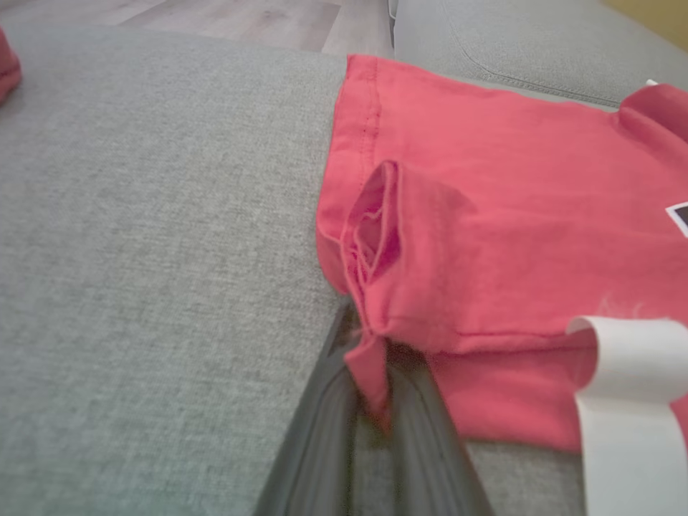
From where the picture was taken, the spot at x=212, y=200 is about 12.1cm away.
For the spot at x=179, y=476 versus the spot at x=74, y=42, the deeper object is the spot at x=74, y=42.
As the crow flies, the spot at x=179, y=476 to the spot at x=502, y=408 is 7.2cm.
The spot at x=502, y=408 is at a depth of 8.0cm.
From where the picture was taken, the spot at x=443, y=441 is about 5.9cm away.
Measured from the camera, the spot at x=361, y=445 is 7.5cm away.
